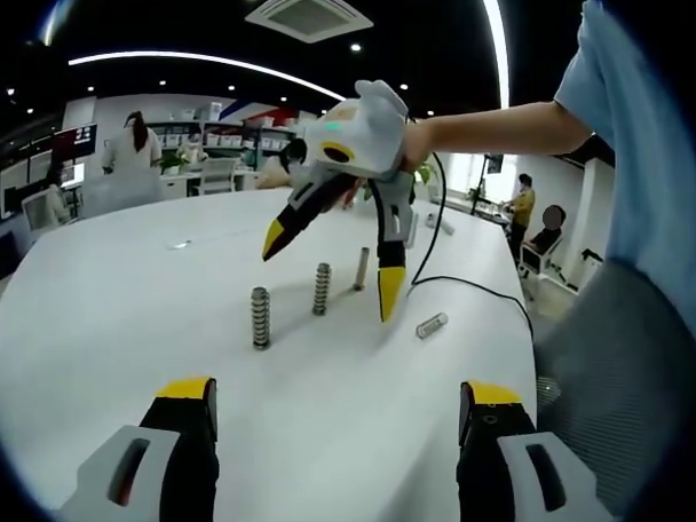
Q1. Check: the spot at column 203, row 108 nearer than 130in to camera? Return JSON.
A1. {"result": false}

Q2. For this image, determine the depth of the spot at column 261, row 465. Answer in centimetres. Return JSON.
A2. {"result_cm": 9.9}

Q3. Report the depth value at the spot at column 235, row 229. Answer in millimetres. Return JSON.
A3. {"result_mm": 506}

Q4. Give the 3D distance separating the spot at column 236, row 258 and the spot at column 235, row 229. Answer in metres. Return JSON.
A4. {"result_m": 0.170}

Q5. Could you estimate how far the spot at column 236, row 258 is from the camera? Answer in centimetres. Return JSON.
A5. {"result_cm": 36.8}

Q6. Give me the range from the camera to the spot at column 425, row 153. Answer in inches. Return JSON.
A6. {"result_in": 9.4}

